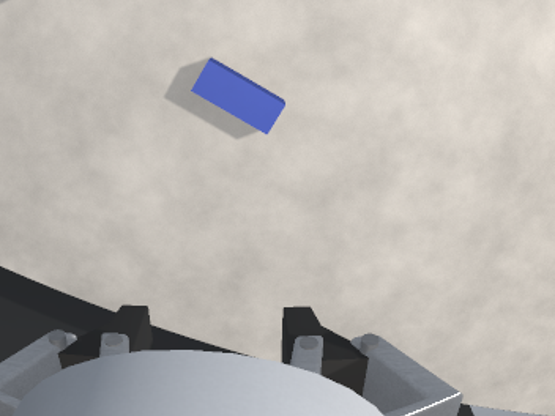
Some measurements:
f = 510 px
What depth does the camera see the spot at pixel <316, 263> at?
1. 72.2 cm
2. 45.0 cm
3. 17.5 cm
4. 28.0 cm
2. 45.0 cm
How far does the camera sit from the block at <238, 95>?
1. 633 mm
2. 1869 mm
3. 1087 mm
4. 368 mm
4. 368 mm
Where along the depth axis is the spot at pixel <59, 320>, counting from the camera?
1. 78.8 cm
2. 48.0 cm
1. 78.8 cm
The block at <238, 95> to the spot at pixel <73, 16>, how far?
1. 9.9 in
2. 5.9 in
2. 5.9 in
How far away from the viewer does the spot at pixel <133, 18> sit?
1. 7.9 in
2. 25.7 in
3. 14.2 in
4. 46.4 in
3. 14.2 in
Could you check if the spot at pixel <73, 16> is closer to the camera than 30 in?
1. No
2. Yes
2. Yes
